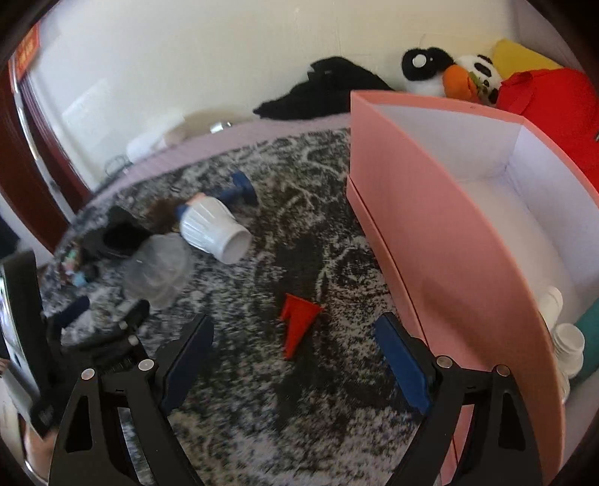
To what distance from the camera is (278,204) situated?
0.273 meters

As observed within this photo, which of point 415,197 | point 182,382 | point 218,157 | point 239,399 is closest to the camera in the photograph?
point 182,382

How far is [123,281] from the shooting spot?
242 millimetres

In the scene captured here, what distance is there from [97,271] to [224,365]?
28.9 cm

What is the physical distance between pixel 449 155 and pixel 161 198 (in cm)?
40.5

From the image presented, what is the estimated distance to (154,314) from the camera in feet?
0.668

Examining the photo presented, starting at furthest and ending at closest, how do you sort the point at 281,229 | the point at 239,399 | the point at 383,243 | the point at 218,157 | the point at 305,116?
1. the point at 305,116
2. the point at 218,157
3. the point at 281,229
4. the point at 383,243
5. the point at 239,399

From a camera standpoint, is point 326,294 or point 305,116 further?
point 305,116

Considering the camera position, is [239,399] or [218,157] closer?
[239,399]

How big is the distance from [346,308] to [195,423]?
164mm

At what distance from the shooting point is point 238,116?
533 millimetres

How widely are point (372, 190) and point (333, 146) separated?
0.191m

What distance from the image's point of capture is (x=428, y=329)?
0.126 metres

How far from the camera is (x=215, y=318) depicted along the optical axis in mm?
193

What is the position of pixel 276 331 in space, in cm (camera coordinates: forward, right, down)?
(17.9, -1.9, 7.3)

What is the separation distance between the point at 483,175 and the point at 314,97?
0.377 m

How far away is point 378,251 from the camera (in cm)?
19.7

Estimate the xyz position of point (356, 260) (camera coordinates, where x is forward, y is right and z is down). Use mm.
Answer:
(210, 53, 16)

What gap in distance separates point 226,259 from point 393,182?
0.539ft

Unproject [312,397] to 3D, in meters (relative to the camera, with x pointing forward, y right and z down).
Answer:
(0.142, 0.010, 0.114)

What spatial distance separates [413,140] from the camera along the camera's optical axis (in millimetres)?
105

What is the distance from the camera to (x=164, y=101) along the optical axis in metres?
0.463

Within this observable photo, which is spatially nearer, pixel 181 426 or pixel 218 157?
pixel 181 426
